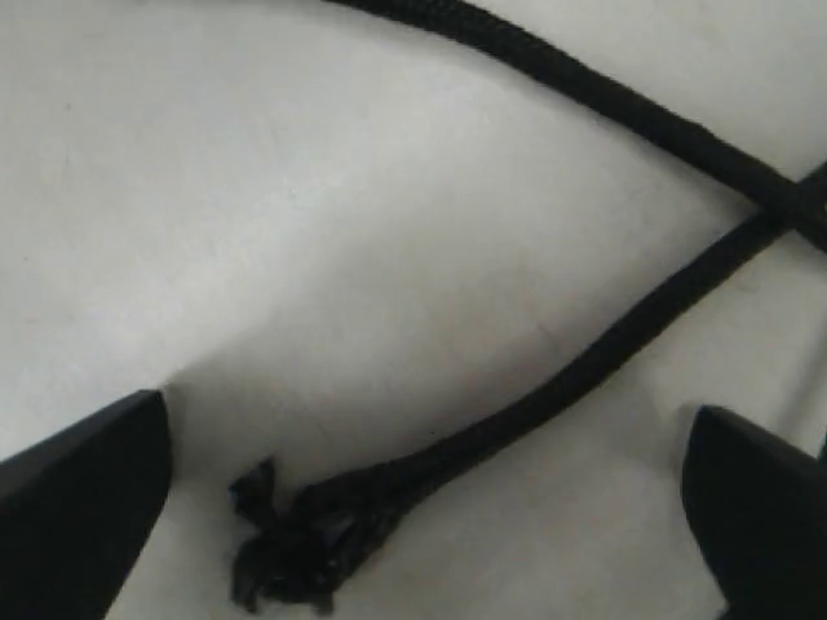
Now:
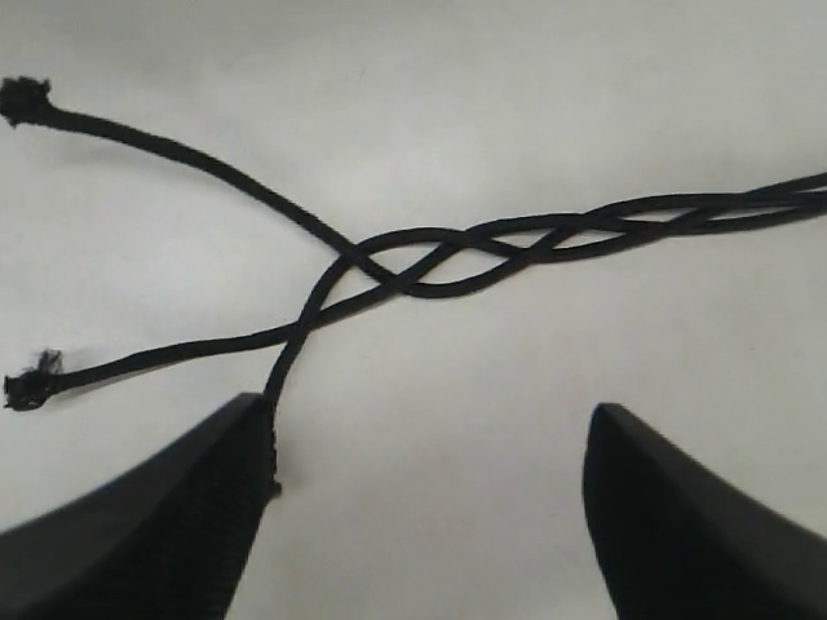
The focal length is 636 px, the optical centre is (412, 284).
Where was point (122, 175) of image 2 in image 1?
[142, 92]
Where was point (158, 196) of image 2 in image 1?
[228, 113]
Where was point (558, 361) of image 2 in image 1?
out of view
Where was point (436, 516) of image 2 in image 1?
out of view
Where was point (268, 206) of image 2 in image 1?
[449, 54]
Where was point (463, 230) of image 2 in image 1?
out of view
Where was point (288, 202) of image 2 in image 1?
[496, 24]
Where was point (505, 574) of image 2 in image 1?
out of view
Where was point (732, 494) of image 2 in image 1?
on the gripper
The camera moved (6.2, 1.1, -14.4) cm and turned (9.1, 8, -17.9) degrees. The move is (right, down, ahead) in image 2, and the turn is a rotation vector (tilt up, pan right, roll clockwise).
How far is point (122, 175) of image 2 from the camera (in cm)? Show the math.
Same point in image 1: (142, 92)
Lens distortion: small
With the camera's turn undone = (142, 92) rotated by (-9.1, -8, 17.9) degrees = (107, 100)
Shift in y = 100 - 175 = -75 px
Pixels from centre = 100 - 284 = -184 px
Depth = (focal length × move down - pixels from centre × move ahead) / shift = (636 × 1.1 - (-184) × (-14.4)) / (-75) = (699.6 - 2649.6) / (-75) = -1950 / (-75) = 26.0 cm
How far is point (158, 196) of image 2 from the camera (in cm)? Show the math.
Same point in image 1: (228, 113)
Lens distortion: small
With the camera's turn undone = (228, 113) rotated by (-9.1, -8, 17.9) degrees = (185, 149)
Shift in y = 149 - 196 = -47 px
Pixels from centre = 149 - 284 = -135 px
Depth = (focal length × move down - pixels from centre × move ahead) / shift = (636 × 1.1 - (-135) × (-14.4)) / (-47) = (699.6 - 1944) / (-47) = -1244.4 / (-47) = 26.5 cm
